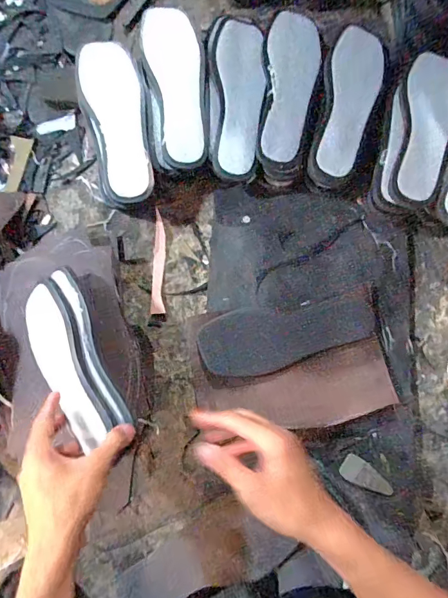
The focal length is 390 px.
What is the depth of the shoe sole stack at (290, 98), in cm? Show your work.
Opposite edges: (296, 12), (283, 185)
Actual span ~ 25.8 cm
Apparent span = sqrt((296 - 283)**2 + (185 - 12)**2) = 173 px
Depth = focal length * actual span / apparent span = 390 * 25.8 / 173 = 58.2 cm
